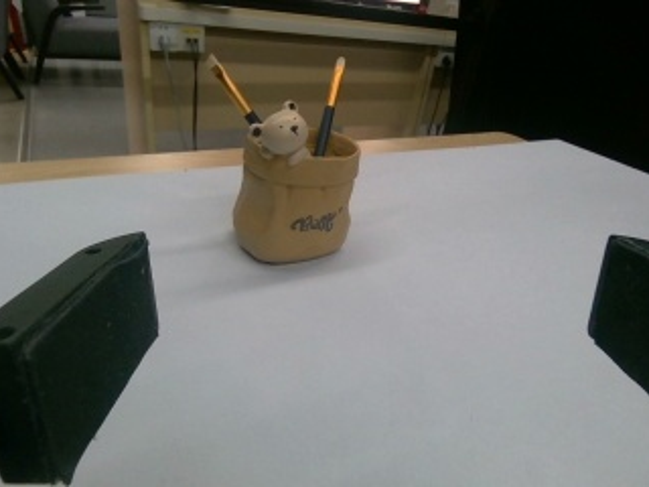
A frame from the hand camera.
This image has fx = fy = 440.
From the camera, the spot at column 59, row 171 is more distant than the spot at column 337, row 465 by 25.1 cm.
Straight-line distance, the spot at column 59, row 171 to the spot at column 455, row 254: 38.5 cm.
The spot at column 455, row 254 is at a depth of 35.0 cm.
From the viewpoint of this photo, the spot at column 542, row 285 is 32.6 cm away.
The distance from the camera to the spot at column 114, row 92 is 318.4 cm.
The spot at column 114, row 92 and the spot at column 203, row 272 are 342.4 cm apart.
